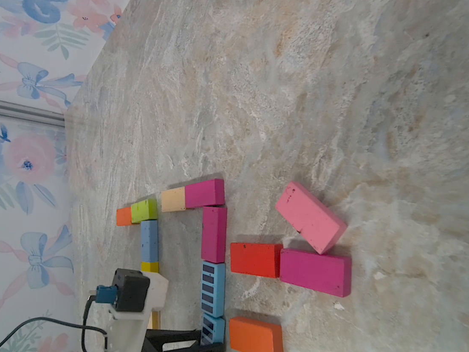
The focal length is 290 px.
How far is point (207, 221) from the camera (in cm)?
34.7
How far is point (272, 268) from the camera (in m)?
0.276
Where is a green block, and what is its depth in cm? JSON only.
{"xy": [144, 211], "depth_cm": 45.5}
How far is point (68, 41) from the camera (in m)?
0.634
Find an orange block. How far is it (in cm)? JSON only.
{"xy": [255, 336], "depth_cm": 29.0}
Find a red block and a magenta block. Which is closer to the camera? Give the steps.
Red block: pixel (255, 258), depth ≈ 29.1 cm
Magenta block: pixel (323, 272), depth ≈ 23.9 cm
Compare the depths: 23.9 < 29.1
Closer: magenta block
